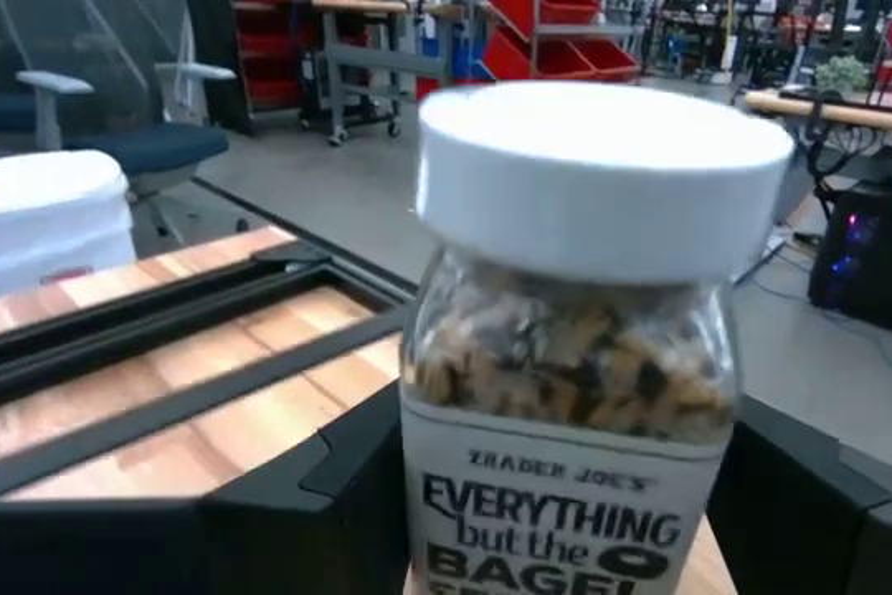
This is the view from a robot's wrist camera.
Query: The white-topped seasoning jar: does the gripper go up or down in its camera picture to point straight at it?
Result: Up
